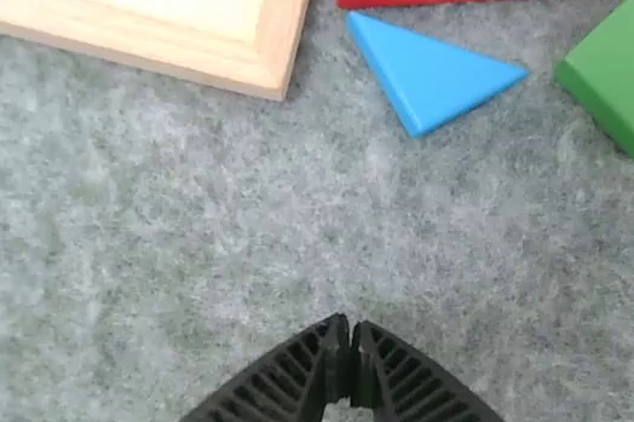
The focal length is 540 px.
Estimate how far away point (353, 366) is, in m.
0.13
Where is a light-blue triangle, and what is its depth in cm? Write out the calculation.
Pixel: (427, 70)
Endpoints: (407, 131), (438, 40)
Size in the image = √((438 - 407)² + (131 - 40)²) = 96 px
True size ≈ 2.4 cm
Distance = focal length · true size / size in the image = 540 · 2.4 / 96 = 13.5 cm
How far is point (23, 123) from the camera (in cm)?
13.1
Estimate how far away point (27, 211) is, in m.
0.13
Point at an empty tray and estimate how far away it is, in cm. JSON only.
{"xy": [148, 44], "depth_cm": 12.7}
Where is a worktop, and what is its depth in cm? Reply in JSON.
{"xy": [172, 220], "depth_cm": 13.4}
